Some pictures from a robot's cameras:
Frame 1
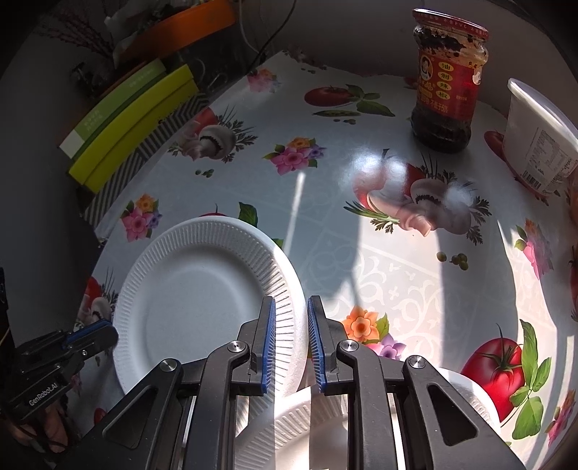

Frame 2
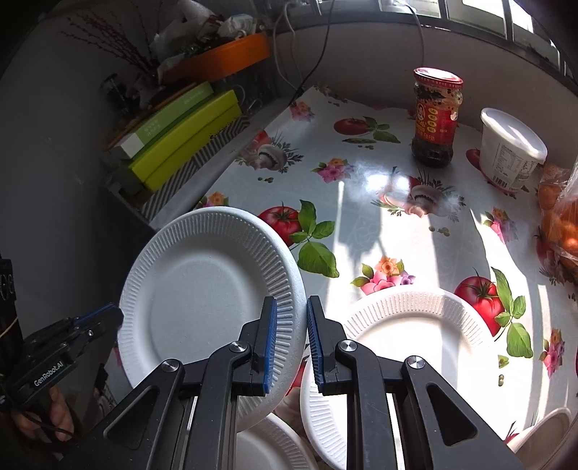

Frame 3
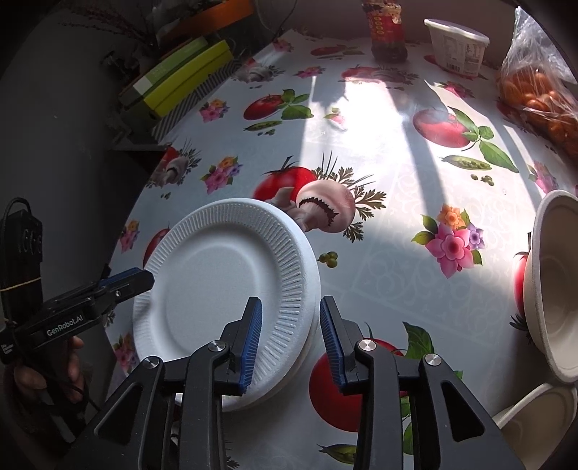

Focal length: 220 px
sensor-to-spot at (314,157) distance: 0.21m
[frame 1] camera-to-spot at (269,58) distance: 0.26m
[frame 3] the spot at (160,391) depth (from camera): 0.05m
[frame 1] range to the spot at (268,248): 0.14m
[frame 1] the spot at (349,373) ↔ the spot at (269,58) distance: 0.39m
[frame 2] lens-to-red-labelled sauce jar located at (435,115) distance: 0.19m
